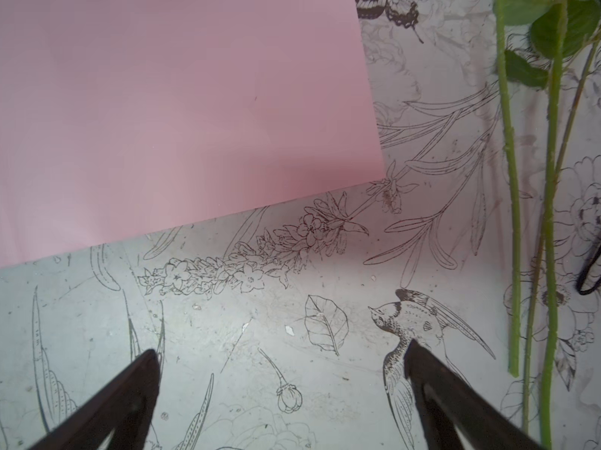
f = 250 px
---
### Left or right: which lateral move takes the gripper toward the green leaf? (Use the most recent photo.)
right

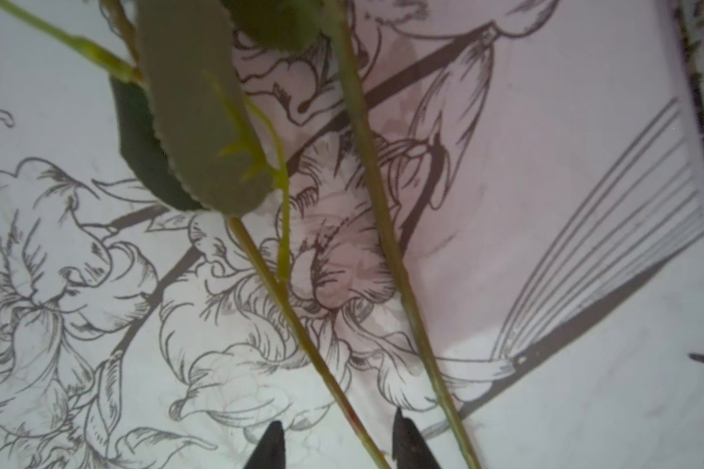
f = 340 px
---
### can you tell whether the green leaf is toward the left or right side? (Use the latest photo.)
left

